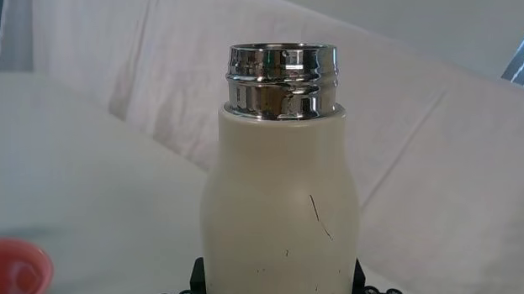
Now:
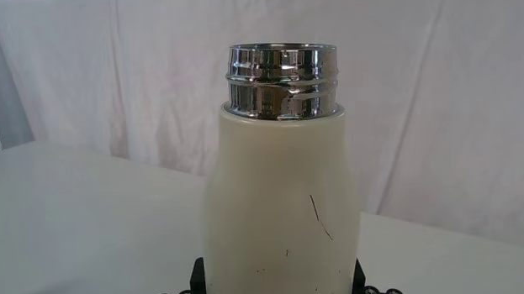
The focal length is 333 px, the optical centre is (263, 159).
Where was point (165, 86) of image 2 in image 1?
[183, 68]
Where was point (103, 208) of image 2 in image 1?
[97, 166]
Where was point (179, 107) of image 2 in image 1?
[190, 92]
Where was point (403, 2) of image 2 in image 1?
[414, 80]
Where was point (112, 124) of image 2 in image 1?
[119, 83]
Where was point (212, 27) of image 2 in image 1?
[245, 34]
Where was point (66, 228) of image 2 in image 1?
[60, 175]
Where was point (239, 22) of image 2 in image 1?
[271, 39]
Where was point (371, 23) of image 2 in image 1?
[383, 86]
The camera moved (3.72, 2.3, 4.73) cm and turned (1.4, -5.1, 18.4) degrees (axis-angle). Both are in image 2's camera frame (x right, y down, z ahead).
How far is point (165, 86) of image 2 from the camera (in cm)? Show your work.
Same point in image 1: (183, 68)
Lens distortion: small
Corrected for the turn = (183, 68) rotated by (-1.4, 5.1, -18.4) degrees = (191, 103)
Parallax in x = 191 − 165 = 26 px
Pixels from centre = 191 − 263 = -72 px
Depth = (focal length × move right − pixels from centre × move ahead) ÷ parallax = (333 × 3.72 − (-72) × 4.73) ÷ 26 = (1238.76 − (-340.56)) ÷ 26 = 1579.32 ÷ 26 = 60.7 cm
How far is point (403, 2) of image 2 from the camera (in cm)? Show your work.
Same point in image 1: (414, 80)
Lens distortion: small
Corrected for the turn = (414, 80) rotated by (-1.4, 5.1, -18.4) degrees = (416, 35)
Parallax in y = 35 − 2 = 33 px
Pixels from centre = 35 − 159 = -124 px
Depth = (focal length × move down − pixels from centre × move ahead) ÷ parallax = (333 × 2.3 − (-124) × 4.73) ÷ 33 = (765.9 − (-586.52)) ÷ 33 = 1352.42 ÷ 33 = 41.0 cm
